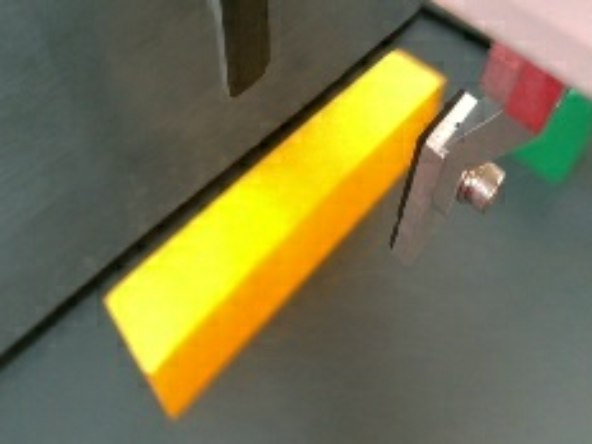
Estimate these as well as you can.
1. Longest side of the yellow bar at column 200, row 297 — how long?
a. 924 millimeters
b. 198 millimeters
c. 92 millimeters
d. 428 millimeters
b. 198 millimeters
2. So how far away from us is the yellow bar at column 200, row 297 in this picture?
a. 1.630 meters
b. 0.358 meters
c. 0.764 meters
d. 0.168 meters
d. 0.168 meters
